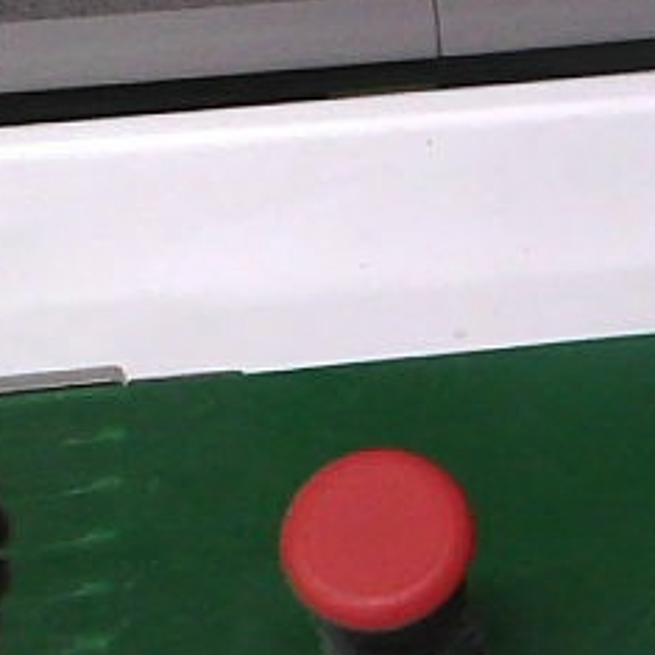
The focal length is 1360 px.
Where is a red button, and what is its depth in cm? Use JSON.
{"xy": [380, 533], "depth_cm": 27.6}
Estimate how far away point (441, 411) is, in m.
0.371
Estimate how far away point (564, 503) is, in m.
0.352
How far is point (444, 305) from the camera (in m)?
0.475
